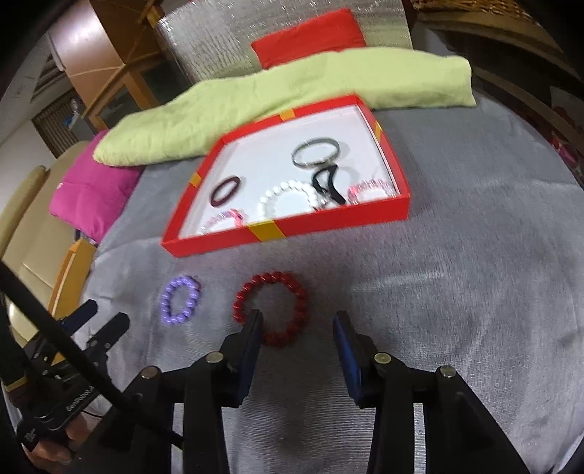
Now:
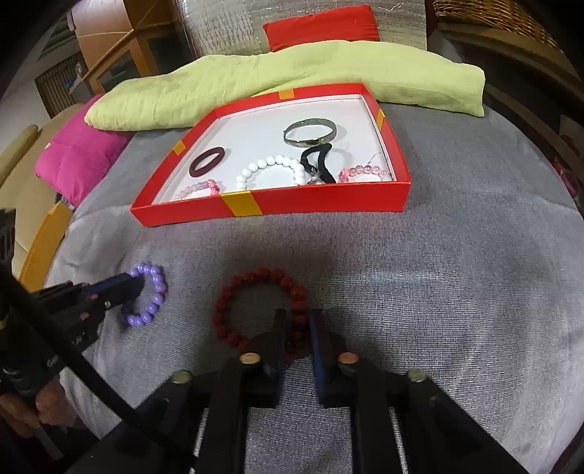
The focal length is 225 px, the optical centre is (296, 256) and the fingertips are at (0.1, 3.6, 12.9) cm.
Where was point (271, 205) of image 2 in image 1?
[292, 229]
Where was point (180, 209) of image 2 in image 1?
[210, 240]
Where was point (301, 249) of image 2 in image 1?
[323, 264]
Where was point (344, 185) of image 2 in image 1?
[354, 206]
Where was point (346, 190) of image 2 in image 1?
[357, 210]
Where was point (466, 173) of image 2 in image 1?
[463, 170]
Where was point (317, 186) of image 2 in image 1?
[332, 209]
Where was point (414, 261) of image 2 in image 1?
[421, 263]
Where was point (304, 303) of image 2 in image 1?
[329, 311]
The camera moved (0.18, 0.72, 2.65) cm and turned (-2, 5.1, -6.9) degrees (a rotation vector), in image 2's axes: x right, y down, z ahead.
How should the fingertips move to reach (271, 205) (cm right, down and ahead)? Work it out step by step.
Match in image 1: (292, 229)
Lens distortion: too large to triangulate
Depth ≈ 16.9 cm
Right of the camera = (x - centre x) * depth / focal length = (271 - 296) * 16.9 / 225 = -1.9 cm
Down from the camera = (y - centre y) * depth / focal length = (205 - 256) * 16.9 / 225 = -3.8 cm
Offset = (right, down, depth) - fingertips = (-1.9, -3.8, 16.9) - (0.1, 3.6, 12.9) = (-2.0, -7.4, 4.0) cm
Between the fingers? no
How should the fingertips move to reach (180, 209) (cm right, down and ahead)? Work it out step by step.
Match in image 1: (210, 240)
Lens distortion: too large to triangulate
Depth ≈ 18.0 cm
Right of the camera ≈ -10.4 cm
Down from the camera ≈ -4.3 cm
Offset = (right, down, depth) - fingertips = (-10.4, -4.3, 18.0) - (0.1, 3.6, 12.9) = (-10.5, -7.9, 5.1) cm
Between the fingers? no
